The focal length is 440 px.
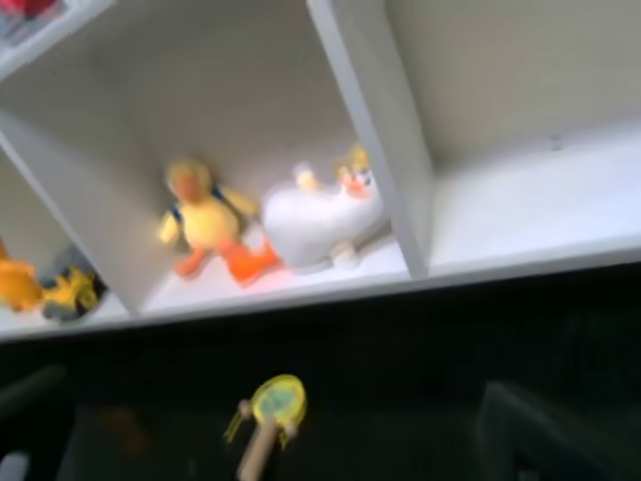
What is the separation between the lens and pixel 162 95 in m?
0.49

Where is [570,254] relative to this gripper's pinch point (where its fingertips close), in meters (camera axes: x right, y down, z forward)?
(0.175, -0.022, 0.208)

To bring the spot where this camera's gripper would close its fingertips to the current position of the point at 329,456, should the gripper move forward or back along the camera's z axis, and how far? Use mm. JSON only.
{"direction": "forward", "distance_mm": 243}

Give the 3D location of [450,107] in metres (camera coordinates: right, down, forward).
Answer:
(0.133, -0.137, 0.465)

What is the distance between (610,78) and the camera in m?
0.43

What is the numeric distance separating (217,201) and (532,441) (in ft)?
1.50

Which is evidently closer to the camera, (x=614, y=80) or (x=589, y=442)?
(x=589, y=442)

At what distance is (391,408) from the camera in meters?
0.36

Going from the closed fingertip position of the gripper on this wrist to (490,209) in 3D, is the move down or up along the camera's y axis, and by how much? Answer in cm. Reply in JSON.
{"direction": "up", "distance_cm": 5.8}

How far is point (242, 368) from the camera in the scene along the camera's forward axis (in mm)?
464

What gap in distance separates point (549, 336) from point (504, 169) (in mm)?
158

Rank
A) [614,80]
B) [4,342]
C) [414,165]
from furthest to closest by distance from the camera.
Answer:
[4,342] → [614,80] → [414,165]

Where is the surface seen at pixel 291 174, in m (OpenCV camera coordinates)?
(-0.035, -0.077, 0.510)

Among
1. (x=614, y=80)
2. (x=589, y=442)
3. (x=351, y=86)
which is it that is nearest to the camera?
(x=589, y=442)

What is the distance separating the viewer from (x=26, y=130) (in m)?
0.38

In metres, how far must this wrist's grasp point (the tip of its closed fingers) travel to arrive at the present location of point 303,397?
0.30

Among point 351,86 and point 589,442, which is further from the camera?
point 351,86

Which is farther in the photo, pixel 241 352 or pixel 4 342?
pixel 4 342

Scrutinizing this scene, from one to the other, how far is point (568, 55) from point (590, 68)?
0.96 inches

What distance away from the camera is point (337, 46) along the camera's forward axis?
0.28 meters

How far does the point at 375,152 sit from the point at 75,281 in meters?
0.40

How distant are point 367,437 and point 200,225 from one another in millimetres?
285

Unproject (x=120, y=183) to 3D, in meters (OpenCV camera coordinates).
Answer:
(-0.225, -0.064, 0.475)

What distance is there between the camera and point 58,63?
40.2 cm

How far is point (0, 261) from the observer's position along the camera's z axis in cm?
58.1

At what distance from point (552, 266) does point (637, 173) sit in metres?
0.11

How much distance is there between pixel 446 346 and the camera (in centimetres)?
38.8
